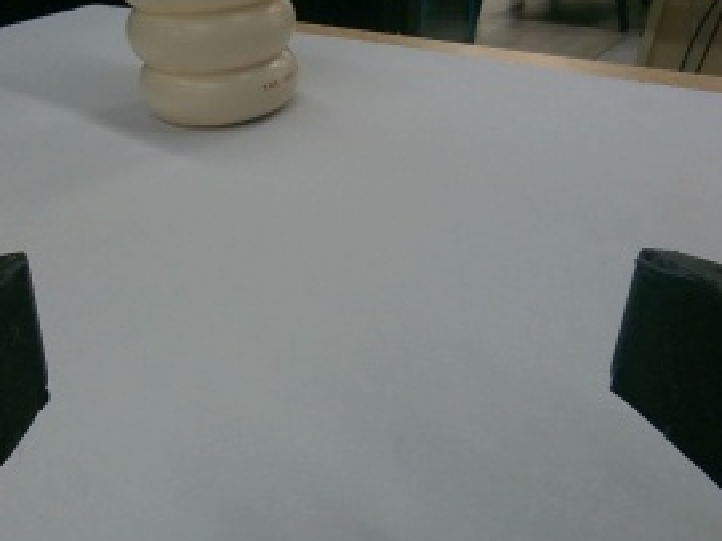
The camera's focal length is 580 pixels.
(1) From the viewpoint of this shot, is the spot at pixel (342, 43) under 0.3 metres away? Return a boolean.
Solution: False
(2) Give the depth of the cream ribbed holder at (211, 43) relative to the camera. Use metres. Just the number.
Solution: 0.317
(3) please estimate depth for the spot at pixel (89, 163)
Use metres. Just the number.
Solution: 0.311
